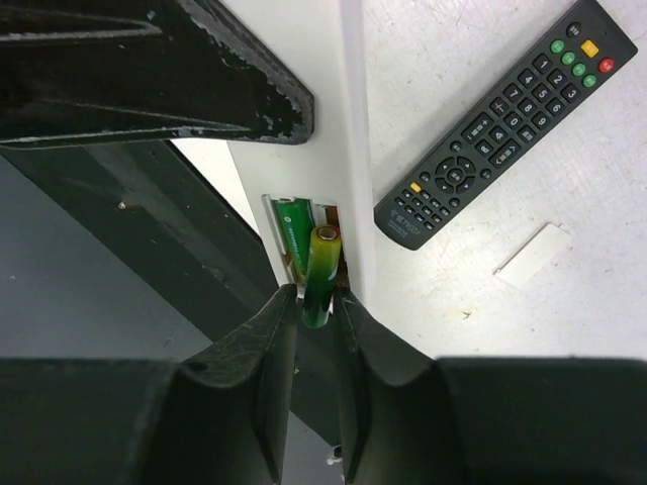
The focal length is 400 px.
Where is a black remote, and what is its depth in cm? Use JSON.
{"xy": [584, 47], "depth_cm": 22.6}
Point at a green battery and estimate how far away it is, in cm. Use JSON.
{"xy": [325, 237], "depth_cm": 12.4}
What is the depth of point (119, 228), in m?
0.370
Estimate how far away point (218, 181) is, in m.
0.329
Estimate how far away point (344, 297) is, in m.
0.123
